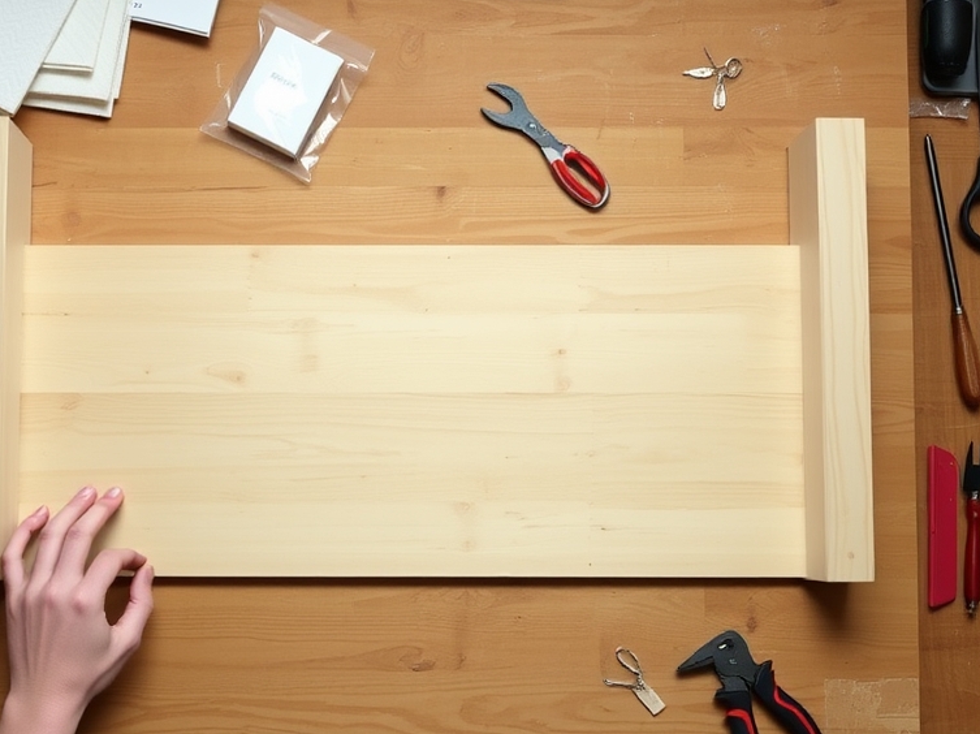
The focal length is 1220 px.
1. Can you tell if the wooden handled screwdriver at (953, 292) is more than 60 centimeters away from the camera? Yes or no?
yes
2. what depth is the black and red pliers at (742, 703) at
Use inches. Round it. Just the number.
37
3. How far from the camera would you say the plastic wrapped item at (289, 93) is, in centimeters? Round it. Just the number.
96
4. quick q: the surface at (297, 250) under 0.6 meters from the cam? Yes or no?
no
